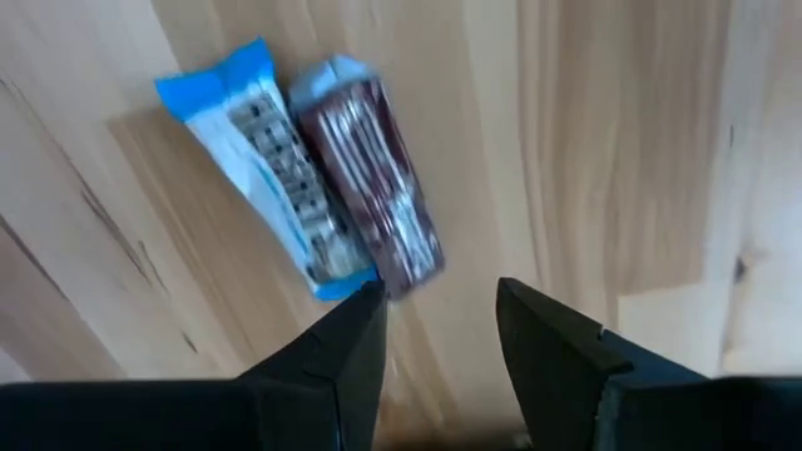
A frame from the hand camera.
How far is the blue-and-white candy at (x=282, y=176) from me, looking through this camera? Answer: About 128 millimeters.
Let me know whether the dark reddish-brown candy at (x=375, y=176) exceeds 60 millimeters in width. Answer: No.
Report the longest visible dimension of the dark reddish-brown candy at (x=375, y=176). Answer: About 80 millimeters.
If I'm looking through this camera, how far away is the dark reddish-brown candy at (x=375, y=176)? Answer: About 128 millimeters.
